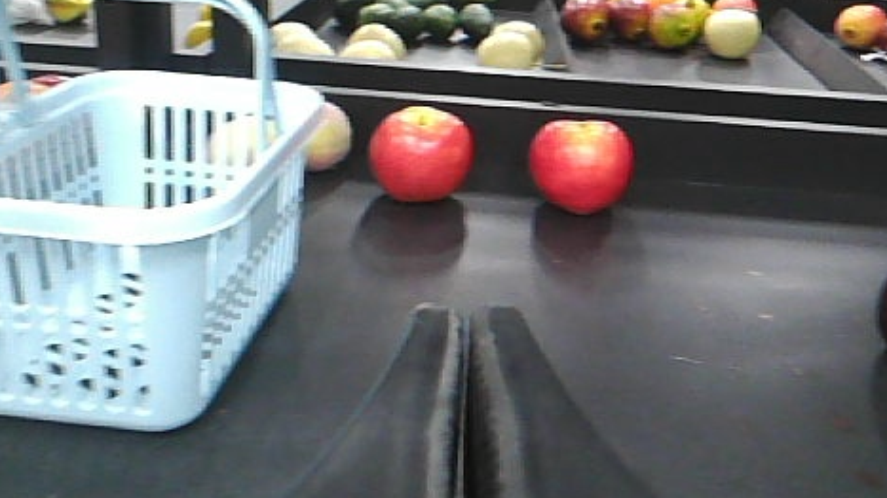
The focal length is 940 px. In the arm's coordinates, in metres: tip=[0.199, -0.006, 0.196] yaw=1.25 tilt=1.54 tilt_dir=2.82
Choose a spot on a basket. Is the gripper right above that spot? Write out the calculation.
Basket: pixel (109, 223)
Spot straight below the gripper: below the image
Gap right in the image ≈ -0.167 m
Gap up in the image ≈ 0.330 m
Image right, in the arm's axes = (cos(yaw), sin(yaw)) = (cos(1.25), sin(1.25)) = (0.315, 0.949)
Image up, in the arm's axes = (-sin(yaw), cos(yaw)) = (-0.949, 0.315)
Move = gap right × image right + gap up × image up = -0.167 × (0.315, 0.949) + 0.330 × (-0.949, 0.315) = (-0.366, -0.055) m
Goal = tip + move = (0.199, -0.006) + (-0.366, -0.055) = (-0.167, -0.061) m
Length of the move = √((-0.366)² + (-0.055)²) = 0.370 m
Lined up (within 0.02 m)? 0.370 ≥ 0.02, so no
